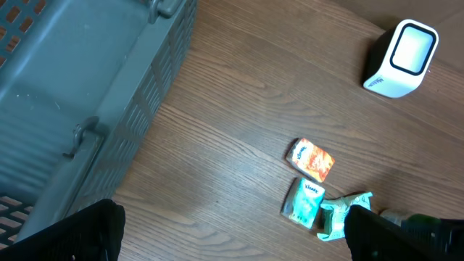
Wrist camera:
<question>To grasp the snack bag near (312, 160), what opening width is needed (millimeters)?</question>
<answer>That'd be about 54 millimeters.</answer>
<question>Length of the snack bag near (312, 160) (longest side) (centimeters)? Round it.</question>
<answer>Approximately 8 centimeters.</answer>
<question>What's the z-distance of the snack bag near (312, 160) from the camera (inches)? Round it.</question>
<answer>About 17 inches.</answer>
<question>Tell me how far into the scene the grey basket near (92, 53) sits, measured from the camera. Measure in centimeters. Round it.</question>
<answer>I'd say 39 centimeters.</answer>
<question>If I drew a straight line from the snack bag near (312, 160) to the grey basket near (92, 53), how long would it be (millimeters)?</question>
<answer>Just about 422 millimeters.</answer>
